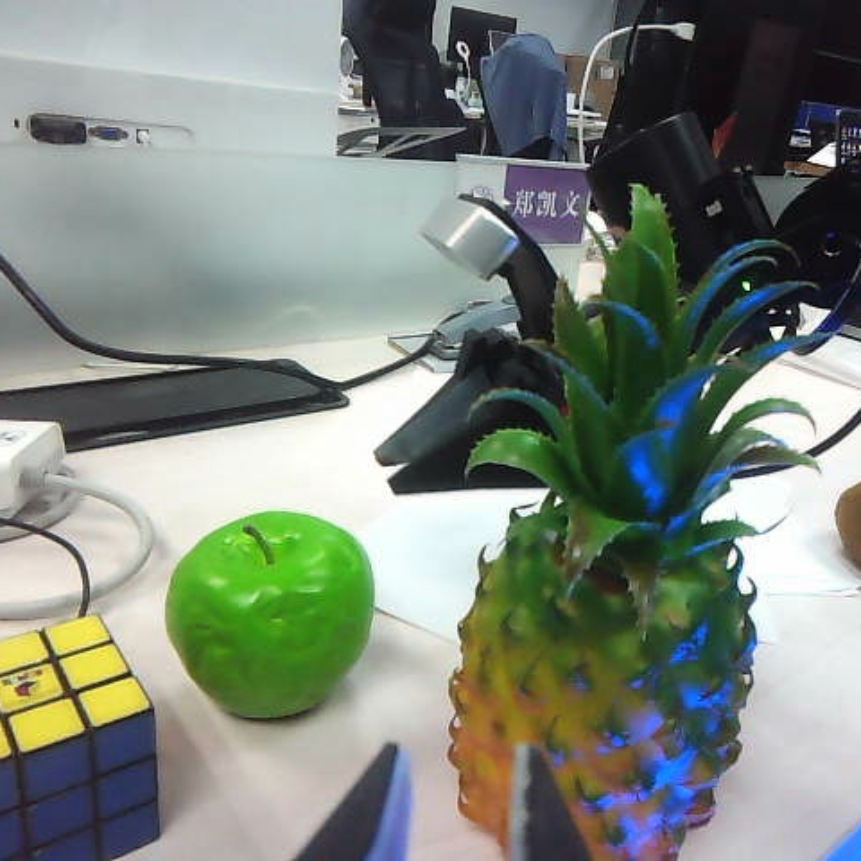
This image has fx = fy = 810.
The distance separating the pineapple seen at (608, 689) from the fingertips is 15.2 centimetres.
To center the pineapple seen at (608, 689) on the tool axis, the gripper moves 2.8 centimetres right and 10.3 centimetres down.
